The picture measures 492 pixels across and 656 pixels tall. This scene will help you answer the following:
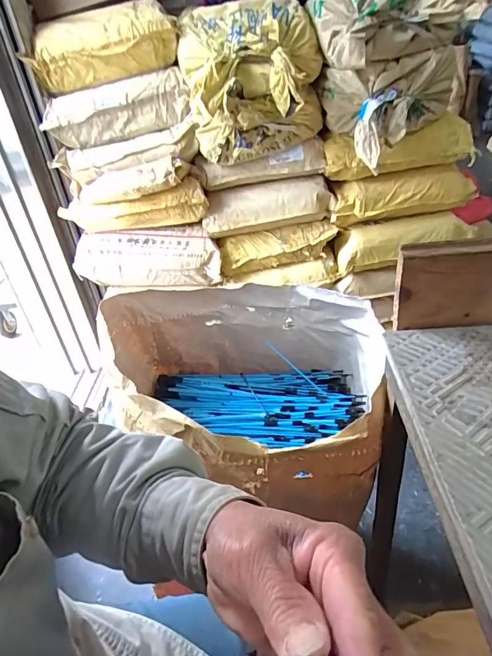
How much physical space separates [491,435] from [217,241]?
1137mm

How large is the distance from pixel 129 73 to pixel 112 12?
132 millimetres

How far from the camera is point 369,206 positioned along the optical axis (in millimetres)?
1320

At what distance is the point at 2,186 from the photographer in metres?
1.261

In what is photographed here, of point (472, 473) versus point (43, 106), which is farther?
point (43, 106)

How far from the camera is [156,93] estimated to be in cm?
117.6

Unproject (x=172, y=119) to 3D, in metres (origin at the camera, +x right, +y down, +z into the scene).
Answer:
(-0.204, -0.580, 1.216)

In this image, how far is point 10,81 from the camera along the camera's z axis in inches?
44.19

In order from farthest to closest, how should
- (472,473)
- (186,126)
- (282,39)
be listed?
(186,126)
(282,39)
(472,473)

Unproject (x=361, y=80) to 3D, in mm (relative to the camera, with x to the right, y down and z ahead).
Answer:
(298, -640, 1127)

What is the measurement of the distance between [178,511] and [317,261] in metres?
1.249

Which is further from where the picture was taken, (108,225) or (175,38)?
(108,225)

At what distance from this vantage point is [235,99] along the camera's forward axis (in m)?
1.044

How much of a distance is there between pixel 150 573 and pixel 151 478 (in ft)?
0.196

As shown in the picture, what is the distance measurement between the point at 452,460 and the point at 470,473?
0.016m

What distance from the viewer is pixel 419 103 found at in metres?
1.191

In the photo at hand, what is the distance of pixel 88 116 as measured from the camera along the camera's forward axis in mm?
1180

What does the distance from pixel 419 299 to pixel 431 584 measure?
0.799 metres

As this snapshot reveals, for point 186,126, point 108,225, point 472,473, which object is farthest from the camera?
point 108,225

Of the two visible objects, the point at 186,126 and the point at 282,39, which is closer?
the point at 282,39

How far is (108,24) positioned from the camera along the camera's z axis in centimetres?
108.2

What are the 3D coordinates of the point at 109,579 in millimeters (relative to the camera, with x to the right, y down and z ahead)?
(-160, 295, 508)

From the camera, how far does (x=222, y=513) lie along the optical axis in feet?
0.769
